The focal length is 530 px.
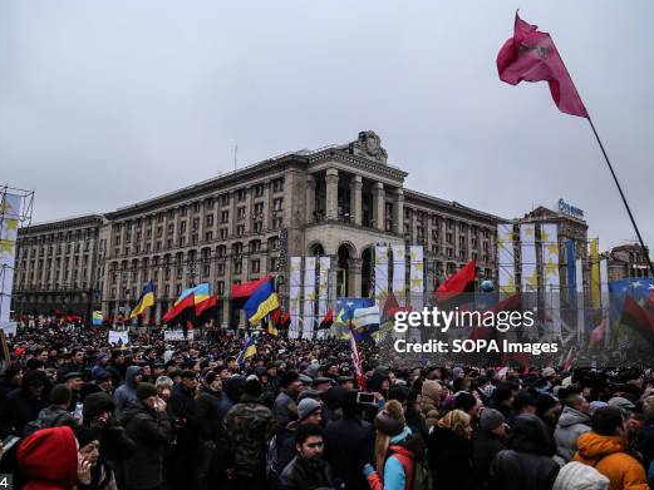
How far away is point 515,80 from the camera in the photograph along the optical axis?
12193mm

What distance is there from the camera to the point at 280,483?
4359 mm

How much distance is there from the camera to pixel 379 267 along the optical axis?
145ft

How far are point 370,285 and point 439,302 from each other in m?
46.3

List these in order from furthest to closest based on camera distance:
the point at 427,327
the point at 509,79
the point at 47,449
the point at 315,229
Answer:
the point at 315,229
the point at 427,327
the point at 509,79
the point at 47,449

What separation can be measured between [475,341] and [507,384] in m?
6.70

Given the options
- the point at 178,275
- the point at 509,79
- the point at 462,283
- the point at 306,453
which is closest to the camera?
the point at 306,453

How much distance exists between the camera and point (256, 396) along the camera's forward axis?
632cm

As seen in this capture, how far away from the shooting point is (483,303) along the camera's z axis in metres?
16.2

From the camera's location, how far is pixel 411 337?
14858mm

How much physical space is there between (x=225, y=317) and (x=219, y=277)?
20.9 feet

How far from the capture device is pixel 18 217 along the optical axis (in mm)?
29258

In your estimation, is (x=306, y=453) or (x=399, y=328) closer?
(x=306, y=453)

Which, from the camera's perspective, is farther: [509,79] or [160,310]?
[160,310]

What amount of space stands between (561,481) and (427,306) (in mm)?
11223

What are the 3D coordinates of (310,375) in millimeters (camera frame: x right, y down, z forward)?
(-330, 2628, 10717)

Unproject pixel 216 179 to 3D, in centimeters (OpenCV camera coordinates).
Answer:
(-1489, -879, 7130)

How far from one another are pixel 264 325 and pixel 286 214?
27051 millimetres

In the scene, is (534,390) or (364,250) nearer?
(534,390)

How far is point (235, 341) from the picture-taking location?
36.6 meters

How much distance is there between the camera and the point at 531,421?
4.46 metres

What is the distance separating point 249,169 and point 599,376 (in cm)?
6048

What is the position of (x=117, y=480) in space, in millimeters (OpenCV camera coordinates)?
(-2396, 2698, 6016)
